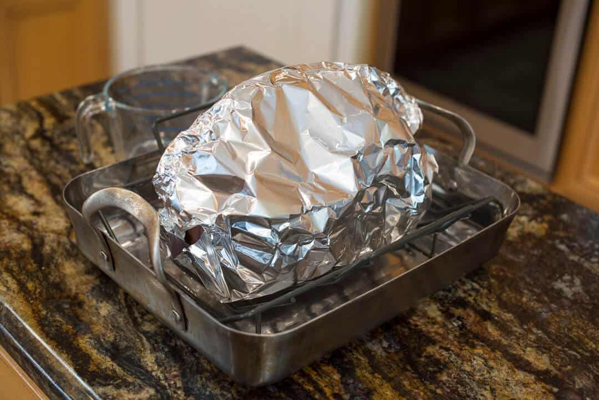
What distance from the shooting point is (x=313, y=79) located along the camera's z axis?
0.64 m

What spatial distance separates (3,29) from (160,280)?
1.62 m

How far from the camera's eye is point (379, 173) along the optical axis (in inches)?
24.0

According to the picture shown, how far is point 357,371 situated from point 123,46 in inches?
71.0

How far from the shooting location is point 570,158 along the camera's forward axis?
5.35 ft

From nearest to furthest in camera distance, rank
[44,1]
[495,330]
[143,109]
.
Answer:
[495,330], [143,109], [44,1]

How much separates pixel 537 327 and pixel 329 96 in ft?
0.97

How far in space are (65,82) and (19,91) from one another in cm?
15

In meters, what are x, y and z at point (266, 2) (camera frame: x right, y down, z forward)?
(-0.09, -0.53, 1.81)

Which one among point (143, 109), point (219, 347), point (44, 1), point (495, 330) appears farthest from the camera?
point (44, 1)

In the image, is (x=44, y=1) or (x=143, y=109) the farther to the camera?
(x=44, y=1)

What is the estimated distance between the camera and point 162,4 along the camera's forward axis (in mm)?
2025

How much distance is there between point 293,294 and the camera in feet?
1.79

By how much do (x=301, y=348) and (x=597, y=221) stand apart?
457mm

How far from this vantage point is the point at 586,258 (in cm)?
75

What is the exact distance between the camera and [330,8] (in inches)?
67.2

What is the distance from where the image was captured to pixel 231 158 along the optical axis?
1.86 feet

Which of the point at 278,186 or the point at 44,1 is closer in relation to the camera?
the point at 278,186

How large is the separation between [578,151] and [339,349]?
121 cm

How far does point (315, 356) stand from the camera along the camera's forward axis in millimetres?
572

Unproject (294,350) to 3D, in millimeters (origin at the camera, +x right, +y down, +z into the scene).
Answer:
(-4, 119, 540)

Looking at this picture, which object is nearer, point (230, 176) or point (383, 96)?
point (230, 176)

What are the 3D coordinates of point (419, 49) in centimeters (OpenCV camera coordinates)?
(31, -39, 177)
